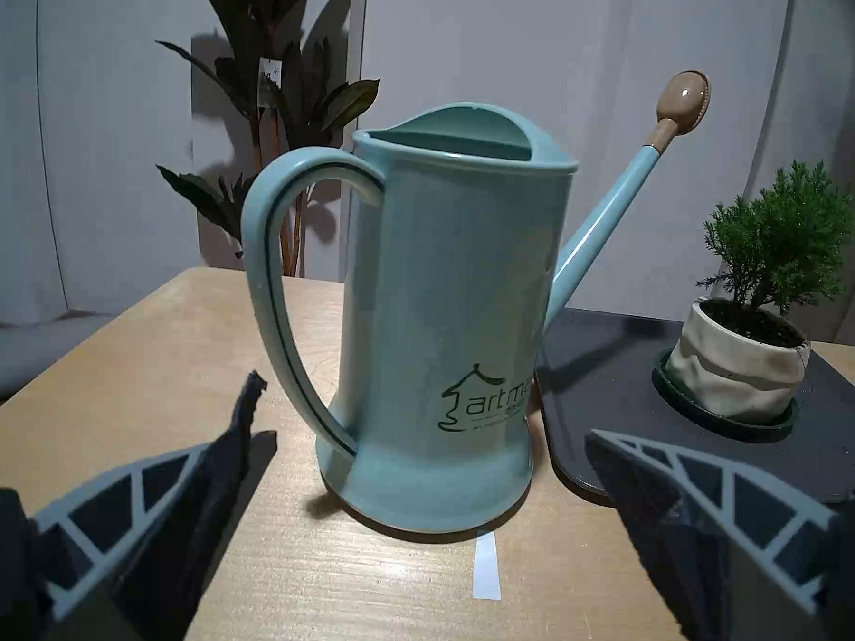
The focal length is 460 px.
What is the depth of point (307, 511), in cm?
26.5
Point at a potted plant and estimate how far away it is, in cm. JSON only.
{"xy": [752, 328], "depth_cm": 38.6}
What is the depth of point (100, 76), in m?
1.456
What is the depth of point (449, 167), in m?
0.191
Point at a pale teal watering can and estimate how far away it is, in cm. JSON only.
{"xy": [438, 302], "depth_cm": 21.5}
